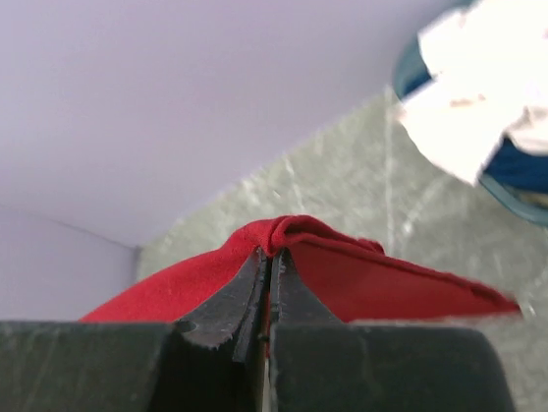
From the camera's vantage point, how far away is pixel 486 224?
0.481 metres

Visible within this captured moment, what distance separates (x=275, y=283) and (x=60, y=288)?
987mm

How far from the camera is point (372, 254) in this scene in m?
0.176

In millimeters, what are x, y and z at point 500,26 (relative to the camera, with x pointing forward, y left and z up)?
(467, -281, 223)

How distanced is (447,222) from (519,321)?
0.149 metres

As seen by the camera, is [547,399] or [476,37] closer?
[547,399]

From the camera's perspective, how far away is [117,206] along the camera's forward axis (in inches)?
37.05

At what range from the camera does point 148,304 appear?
0.203 meters

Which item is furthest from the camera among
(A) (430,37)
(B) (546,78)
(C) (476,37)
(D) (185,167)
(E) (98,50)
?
(D) (185,167)

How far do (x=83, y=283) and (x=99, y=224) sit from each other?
0.498 feet

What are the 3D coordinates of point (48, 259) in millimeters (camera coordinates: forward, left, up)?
(941, 545, -128)

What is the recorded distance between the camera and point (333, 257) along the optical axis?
0.573 feet

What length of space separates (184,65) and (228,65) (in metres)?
0.070

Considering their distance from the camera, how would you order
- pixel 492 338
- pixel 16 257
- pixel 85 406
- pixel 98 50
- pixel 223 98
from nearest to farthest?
pixel 85 406, pixel 492 338, pixel 98 50, pixel 223 98, pixel 16 257

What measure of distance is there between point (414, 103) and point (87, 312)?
2.897 ft

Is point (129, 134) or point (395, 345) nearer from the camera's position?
point (395, 345)

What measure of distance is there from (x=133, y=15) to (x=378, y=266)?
535 millimetres

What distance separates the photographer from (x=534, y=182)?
393mm

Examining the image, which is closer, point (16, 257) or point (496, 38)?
point (496, 38)

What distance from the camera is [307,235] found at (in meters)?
0.157

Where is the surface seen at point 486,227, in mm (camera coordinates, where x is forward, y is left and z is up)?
(479, -270, -28)

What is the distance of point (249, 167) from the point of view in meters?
0.841

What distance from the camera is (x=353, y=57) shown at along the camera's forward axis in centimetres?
62.6
